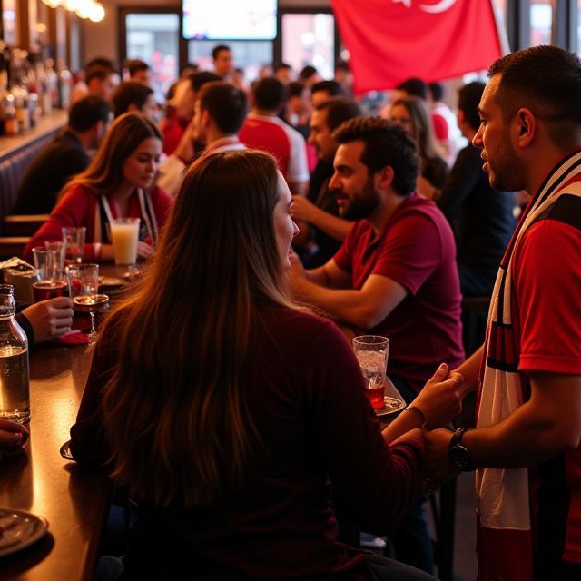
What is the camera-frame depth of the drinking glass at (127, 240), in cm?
388.9
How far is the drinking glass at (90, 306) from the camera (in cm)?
301.8
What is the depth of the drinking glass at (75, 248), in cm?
347.5
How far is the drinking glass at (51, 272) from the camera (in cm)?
294.5
